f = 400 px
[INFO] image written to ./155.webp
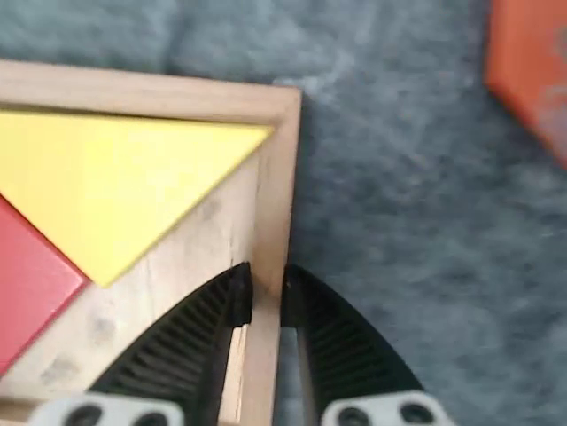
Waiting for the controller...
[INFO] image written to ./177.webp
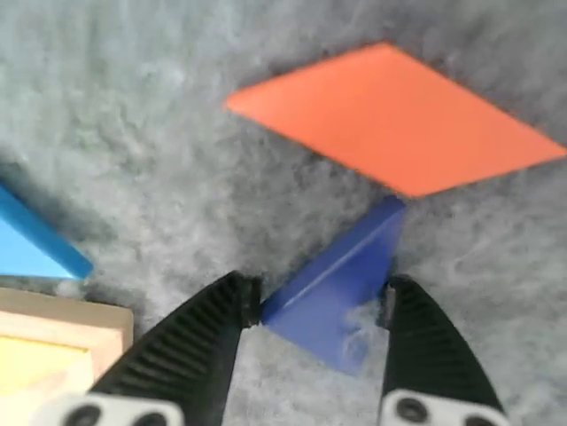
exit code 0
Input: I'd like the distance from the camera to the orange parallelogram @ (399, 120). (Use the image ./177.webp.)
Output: 8.2 centimeters.
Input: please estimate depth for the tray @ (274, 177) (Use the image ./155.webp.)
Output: It's roughly 11.2 centimeters from the lens.
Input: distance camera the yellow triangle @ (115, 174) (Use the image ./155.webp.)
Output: Close to 11.0 centimeters.
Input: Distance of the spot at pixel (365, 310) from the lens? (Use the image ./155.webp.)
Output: I'd say 12.9 centimeters.
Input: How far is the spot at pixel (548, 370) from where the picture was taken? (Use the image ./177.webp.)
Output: 13.3 centimeters, roughly.
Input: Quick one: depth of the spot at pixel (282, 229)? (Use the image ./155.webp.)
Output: Maybe 11.7 centimeters.
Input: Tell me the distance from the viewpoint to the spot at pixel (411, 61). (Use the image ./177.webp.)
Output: 7.5 centimeters or so.
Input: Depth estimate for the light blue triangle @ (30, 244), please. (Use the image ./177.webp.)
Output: Around 9.7 centimeters.
